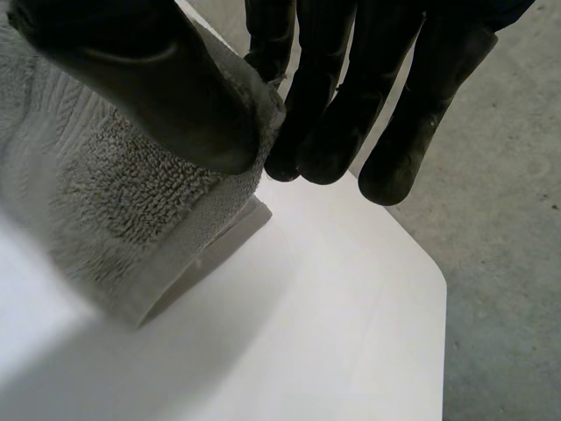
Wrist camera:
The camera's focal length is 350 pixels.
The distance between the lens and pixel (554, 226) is 56.1 cm.
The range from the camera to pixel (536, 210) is 56.5 cm.
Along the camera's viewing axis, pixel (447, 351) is 72.4 cm out.
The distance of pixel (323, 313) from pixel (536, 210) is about 44.9 cm.
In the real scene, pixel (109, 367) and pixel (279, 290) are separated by 16.1 cm, point to point.
